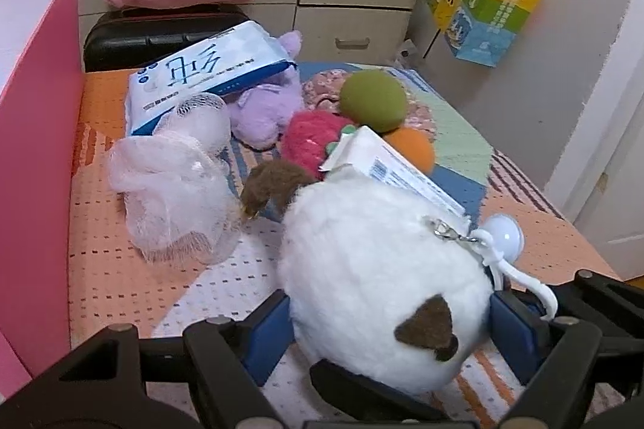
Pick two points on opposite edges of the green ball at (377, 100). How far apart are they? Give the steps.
True span ~ 4.6 cm
Edges: (343, 83), (406, 115)
Apparent span = sqrt((406 - 343)**2 + (115 - 83)**2) = 71 px
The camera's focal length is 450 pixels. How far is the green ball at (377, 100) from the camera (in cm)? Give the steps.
Depth = focal length * true span / apparent span = 450 * 4.6 / 71 = 29.2 cm
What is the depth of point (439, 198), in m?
0.259
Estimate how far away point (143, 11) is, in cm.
75.8
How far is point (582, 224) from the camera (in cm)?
95.7
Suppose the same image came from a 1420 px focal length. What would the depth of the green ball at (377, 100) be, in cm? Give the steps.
Depth = focal length * true span / apparent span = 1420 * 4.6 / 71 = 92.0 cm
